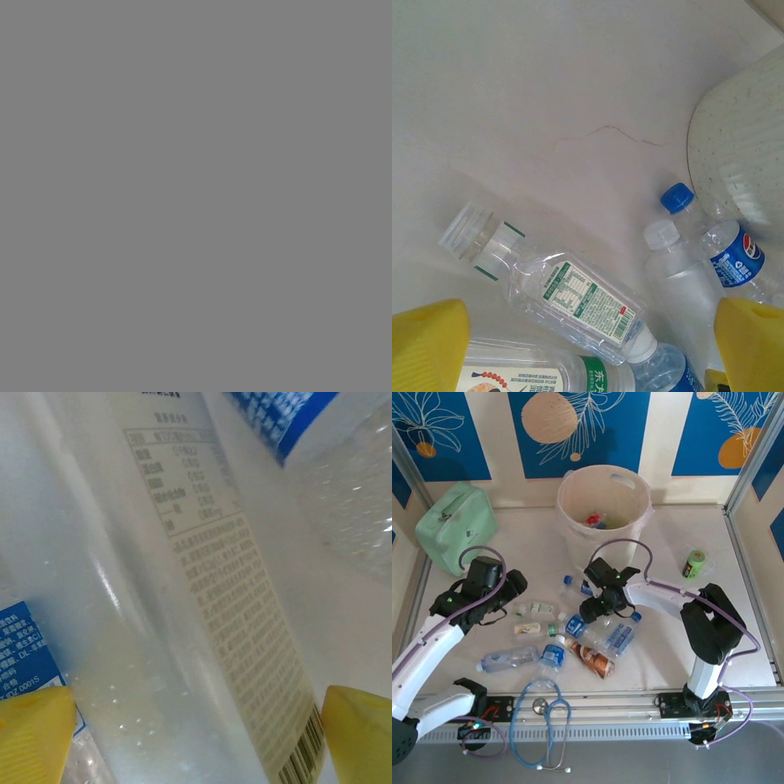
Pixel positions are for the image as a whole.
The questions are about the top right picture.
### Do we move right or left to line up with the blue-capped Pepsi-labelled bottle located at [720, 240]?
Right.

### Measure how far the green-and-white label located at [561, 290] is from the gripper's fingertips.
132 millimetres.

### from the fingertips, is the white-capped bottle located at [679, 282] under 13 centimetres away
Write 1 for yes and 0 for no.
0

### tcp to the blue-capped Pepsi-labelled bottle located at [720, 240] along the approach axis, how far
197 millimetres.

